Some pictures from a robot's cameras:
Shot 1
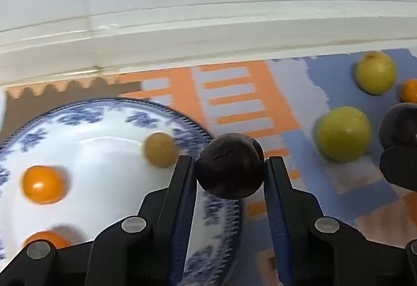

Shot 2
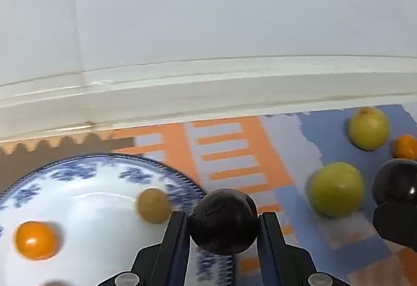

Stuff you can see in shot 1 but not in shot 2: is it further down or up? down
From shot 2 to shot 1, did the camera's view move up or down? down
